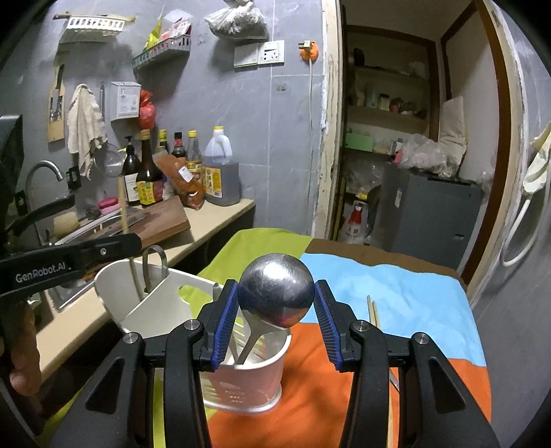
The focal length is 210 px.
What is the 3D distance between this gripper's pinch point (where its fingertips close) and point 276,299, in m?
0.023

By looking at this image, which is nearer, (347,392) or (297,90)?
(347,392)

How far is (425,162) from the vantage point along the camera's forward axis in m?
0.831

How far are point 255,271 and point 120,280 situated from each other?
16.1 centimetres

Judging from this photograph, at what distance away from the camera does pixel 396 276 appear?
1.051 ft

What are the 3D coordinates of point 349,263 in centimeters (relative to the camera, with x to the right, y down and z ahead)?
(13.4, 5.9, 35.5)

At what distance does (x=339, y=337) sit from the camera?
0.072 meters

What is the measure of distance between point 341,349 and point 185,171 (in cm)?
67.9

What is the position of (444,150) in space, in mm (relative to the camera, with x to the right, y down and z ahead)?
(887, -412, 771)

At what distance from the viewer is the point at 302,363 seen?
207 millimetres

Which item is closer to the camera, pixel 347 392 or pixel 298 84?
pixel 347 392

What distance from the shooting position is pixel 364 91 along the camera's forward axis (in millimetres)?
1389

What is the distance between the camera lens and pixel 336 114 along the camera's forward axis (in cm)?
53.1

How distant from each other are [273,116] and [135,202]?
0.563 metres

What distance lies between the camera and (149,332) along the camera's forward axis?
0.147 meters

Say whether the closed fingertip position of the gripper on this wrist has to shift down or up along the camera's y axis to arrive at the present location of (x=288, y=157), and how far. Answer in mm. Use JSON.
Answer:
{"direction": "up", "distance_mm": 258}

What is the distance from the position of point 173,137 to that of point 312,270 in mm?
747

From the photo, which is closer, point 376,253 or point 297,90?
point 376,253

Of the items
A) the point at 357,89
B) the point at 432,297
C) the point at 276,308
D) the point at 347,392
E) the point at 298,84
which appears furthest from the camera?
the point at 357,89

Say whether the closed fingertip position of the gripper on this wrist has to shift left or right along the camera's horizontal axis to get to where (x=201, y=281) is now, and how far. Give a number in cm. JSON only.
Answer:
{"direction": "left", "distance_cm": 6.2}

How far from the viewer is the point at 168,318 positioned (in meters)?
0.176

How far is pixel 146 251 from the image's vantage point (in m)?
0.167

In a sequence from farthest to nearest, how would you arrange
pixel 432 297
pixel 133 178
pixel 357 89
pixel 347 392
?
pixel 357 89 → pixel 133 178 → pixel 432 297 → pixel 347 392

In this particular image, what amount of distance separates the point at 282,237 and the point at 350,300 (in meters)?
0.215

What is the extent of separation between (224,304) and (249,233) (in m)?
0.385

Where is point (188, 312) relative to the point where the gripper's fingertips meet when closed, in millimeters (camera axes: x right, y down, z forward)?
(-88, 47, 64)

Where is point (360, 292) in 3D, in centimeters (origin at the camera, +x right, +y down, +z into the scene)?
(13.5, 9.7, 30.0)
